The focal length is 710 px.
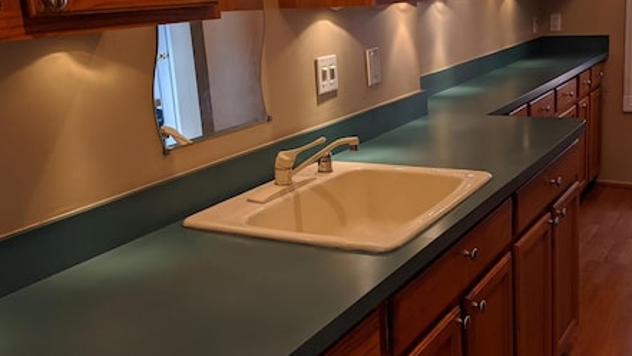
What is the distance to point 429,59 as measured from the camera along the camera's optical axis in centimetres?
329

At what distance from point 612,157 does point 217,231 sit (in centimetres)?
388

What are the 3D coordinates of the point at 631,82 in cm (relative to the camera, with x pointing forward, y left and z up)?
(457, -211, 64)

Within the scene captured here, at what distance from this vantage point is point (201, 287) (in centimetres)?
131

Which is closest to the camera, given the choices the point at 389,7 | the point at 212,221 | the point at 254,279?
the point at 254,279

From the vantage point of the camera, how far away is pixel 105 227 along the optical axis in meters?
1.53

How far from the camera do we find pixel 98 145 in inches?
59.5

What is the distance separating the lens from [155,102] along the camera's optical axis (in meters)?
1.64

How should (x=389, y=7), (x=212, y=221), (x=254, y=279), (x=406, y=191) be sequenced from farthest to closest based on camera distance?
1. (x=389, y=7)
2. (x=406, y=191)
3. (x=212, y=221)
4. (x=254, y=279)

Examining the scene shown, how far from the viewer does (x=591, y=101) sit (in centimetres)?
438

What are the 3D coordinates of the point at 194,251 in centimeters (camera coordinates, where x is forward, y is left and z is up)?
(149, 25, -15)

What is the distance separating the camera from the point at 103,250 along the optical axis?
1.52 m

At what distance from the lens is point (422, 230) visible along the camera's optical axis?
1473 millimetres

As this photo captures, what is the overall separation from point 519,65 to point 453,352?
2974mm

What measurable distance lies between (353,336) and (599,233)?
304 centimetres

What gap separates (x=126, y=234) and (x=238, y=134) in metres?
0.44

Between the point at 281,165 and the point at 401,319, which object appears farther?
the point at 281,165

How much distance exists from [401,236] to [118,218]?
2.00 ft

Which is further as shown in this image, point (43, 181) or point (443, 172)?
point (443, 172)

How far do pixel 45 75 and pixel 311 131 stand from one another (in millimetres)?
919

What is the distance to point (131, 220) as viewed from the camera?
5.20 ft

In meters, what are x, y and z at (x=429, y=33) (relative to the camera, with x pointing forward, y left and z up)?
(3.20, -0.52, 0.66)

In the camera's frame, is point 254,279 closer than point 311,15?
Yes
